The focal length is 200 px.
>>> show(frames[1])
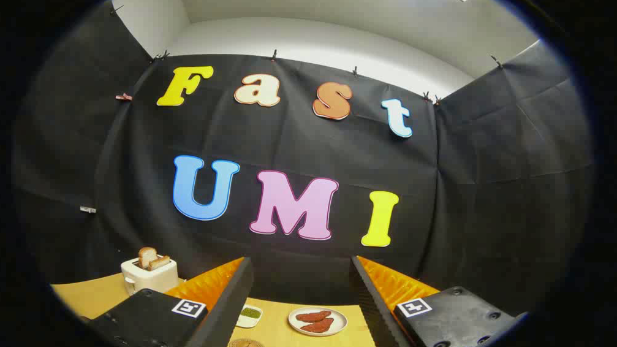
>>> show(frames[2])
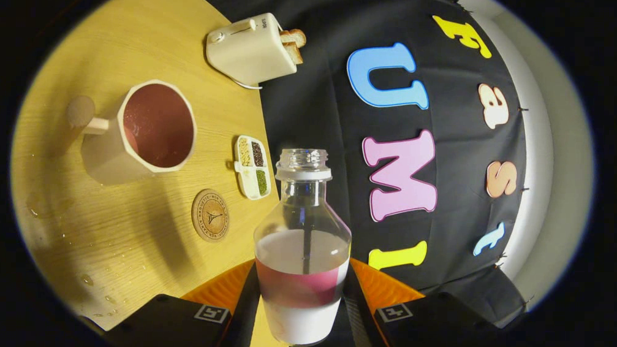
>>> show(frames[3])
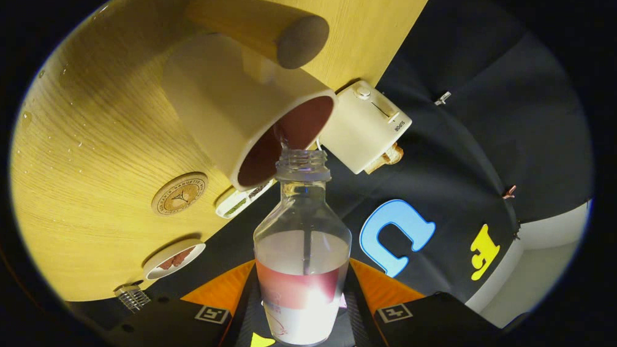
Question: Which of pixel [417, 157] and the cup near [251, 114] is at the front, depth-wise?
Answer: the cup near [251, 114]

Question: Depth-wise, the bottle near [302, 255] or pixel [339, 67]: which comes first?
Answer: the bottle near [302, 255]

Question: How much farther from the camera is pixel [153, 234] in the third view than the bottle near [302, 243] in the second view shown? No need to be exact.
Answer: 13 cm

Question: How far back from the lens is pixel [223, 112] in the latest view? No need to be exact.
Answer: 8 cm

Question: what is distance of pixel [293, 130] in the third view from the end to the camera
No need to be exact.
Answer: 87 cm

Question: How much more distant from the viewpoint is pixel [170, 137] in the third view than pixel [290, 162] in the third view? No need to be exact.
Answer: 6 cm

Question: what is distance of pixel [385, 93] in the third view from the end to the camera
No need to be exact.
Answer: 100 cm

